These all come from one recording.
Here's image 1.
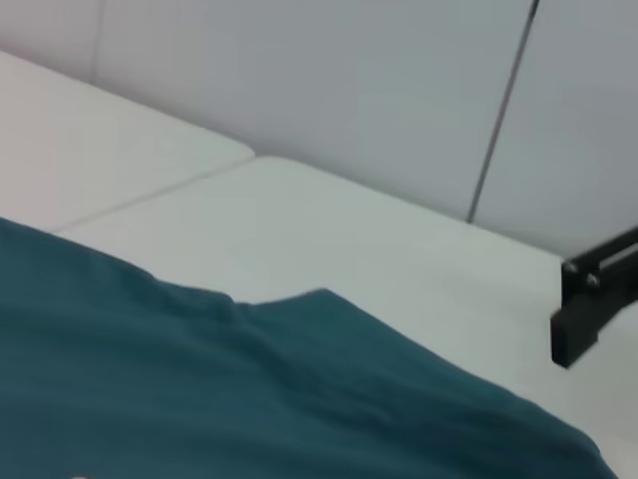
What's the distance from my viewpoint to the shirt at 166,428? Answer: 41.8 cm
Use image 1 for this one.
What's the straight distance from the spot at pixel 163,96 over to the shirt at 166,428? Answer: 52.0 cm
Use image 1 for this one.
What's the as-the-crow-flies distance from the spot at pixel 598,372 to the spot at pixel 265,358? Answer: 22.4 cm
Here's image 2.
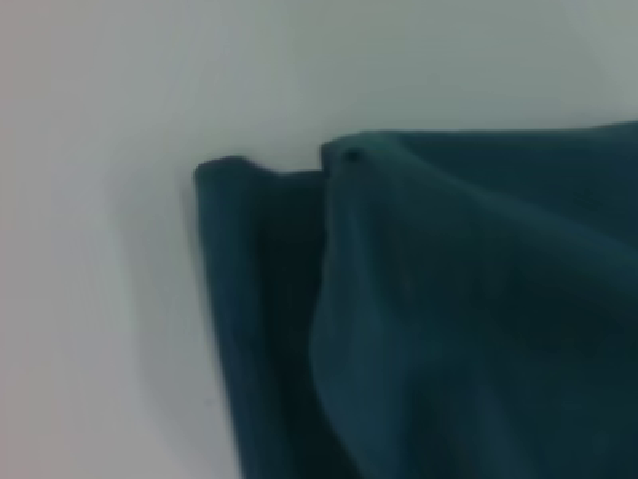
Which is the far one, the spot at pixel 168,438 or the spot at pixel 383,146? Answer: the spot at pixel 383,146
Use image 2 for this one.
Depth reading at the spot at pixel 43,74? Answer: 25.0 cm
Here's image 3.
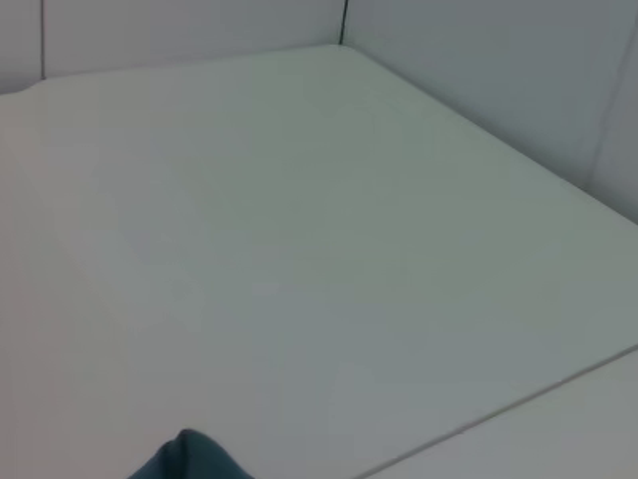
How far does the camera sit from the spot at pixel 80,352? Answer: 65.6 cm
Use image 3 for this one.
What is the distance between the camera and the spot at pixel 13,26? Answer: 93.1 cm
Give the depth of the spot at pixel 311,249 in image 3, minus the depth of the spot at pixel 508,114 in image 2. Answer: 50.8 cm
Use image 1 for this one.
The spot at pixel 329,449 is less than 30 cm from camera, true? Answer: no
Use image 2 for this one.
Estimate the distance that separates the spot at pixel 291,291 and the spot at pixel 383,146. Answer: 5.2 cm
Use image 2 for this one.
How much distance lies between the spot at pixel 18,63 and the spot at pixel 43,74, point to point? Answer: 0.7 cm
